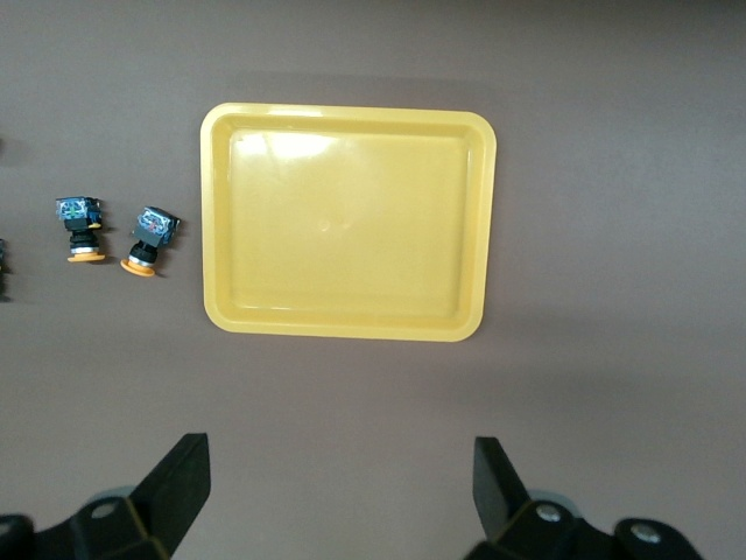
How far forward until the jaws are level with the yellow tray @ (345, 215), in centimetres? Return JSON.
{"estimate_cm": 39.7}
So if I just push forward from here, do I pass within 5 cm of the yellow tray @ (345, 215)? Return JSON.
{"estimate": false}
